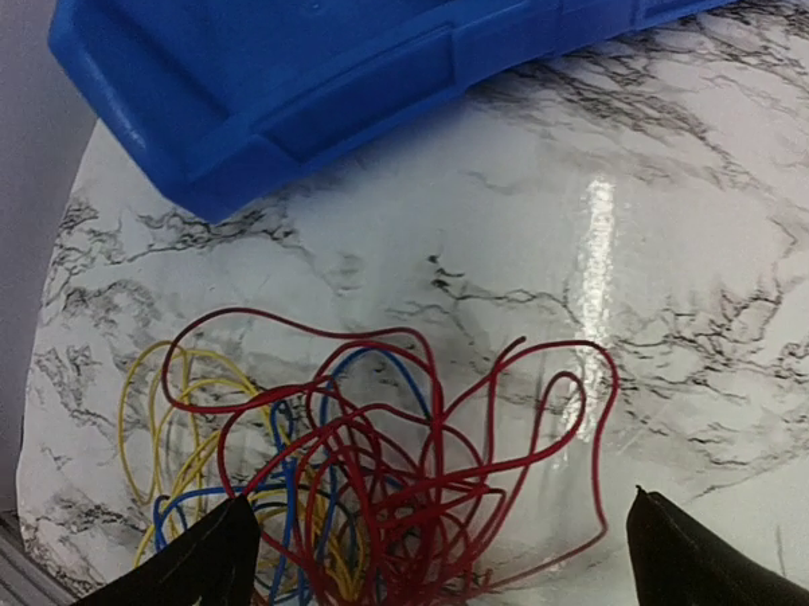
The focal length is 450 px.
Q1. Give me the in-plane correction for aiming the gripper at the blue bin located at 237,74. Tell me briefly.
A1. That's 10.8 centimeters to the left and 10.6 centimeters up.

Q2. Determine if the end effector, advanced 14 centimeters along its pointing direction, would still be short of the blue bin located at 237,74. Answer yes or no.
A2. yes

